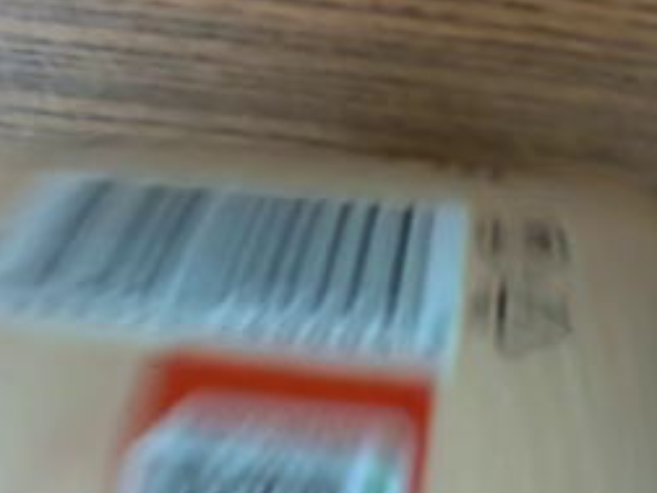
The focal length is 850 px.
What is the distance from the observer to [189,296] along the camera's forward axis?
0.242 ft

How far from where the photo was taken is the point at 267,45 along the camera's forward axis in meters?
0.133

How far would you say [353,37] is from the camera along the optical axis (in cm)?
13.1

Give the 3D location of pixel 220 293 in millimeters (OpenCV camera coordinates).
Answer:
(-9, 4, 74)

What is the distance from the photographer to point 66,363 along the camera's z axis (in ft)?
0.228

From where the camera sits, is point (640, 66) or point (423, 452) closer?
point (423, 452)

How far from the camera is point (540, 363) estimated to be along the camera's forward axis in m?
0.070

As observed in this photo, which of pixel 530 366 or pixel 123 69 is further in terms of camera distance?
pixel 123 69

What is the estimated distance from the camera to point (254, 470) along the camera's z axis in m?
0.065

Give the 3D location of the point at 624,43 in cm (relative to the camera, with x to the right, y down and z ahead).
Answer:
(4.6, -3.2, 12.7)

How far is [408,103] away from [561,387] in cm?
7.2

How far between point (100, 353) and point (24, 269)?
1.2 centimetres

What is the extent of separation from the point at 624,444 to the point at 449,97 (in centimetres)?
7.6

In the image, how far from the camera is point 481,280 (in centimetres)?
7.6

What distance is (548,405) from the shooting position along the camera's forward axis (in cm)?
6.8

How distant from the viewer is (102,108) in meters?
0.138

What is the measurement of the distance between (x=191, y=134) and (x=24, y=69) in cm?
2.8

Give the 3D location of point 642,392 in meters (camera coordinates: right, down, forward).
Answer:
(0.026, 0.012, 0.069)

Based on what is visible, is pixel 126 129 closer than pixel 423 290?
No
